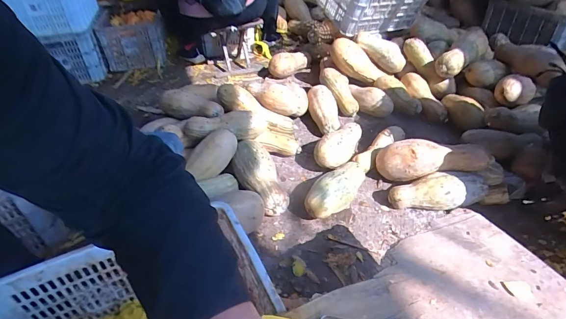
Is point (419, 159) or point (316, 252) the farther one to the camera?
point (419, 159)

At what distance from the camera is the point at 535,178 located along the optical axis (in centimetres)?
123.3

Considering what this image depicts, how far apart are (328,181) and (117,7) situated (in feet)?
5.67

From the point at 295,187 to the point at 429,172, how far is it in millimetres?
462

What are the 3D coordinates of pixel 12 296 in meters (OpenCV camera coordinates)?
(-0.533, 0.269, 0.672)

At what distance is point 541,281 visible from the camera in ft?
2.02

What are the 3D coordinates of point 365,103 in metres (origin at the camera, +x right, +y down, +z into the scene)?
(0.379, -0.258, 1.562)

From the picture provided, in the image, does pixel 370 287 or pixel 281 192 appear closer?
pixel 370 287

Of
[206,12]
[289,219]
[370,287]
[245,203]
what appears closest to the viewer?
[370,287]

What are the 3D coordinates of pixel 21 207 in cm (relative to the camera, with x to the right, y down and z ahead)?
(-70.2, 12.8, 91.5)

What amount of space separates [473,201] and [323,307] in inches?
30.43

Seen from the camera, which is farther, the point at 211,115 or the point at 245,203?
the point at 211,115

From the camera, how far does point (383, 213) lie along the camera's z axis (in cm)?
113.2

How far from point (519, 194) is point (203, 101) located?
46.28 inches

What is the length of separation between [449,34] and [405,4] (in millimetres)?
314

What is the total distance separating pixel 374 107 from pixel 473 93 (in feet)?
1.69

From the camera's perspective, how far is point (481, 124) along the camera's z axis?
1.45 metres

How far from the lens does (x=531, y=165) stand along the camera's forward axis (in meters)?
1.25

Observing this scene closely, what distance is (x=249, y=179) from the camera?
1.12 meters

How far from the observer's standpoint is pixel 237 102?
1.31m

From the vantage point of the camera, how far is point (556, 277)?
24.58 inches

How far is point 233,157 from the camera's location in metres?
1.15

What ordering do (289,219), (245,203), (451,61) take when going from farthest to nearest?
(451,61), (289,219), (245,203)
